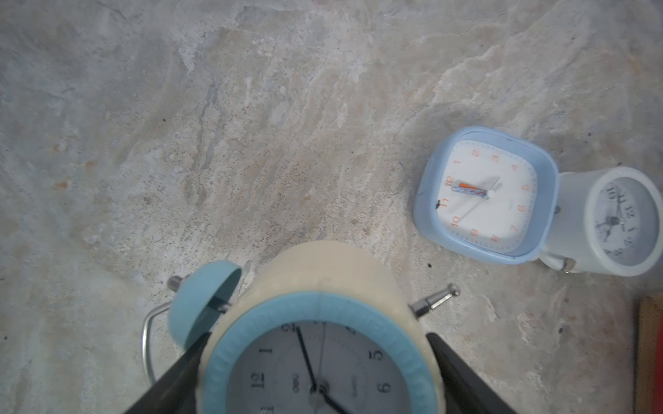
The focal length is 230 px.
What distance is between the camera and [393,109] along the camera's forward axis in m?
0.211

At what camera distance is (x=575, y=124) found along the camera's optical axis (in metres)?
0.230

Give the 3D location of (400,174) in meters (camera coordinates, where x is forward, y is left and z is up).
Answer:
(0.209, -0.066, 0.030)

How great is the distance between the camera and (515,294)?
0.216 m

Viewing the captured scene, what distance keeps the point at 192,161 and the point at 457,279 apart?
250mm

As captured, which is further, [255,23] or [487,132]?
[255,23]

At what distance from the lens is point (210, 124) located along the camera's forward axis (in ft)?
0.638

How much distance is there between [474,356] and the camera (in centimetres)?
21.0

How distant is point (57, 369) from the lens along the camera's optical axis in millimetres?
176

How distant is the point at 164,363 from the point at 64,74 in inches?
9.06

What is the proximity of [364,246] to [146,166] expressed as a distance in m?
0.191

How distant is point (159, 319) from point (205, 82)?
185 mm

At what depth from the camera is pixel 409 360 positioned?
0.069 metres

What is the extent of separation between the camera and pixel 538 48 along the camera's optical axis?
22.8cm

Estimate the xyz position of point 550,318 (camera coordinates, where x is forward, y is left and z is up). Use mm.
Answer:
(219, -211, -96)

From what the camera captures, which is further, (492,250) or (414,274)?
(414,274)

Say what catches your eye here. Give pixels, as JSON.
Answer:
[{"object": "cream alarm clock", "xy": [315, 272]}]
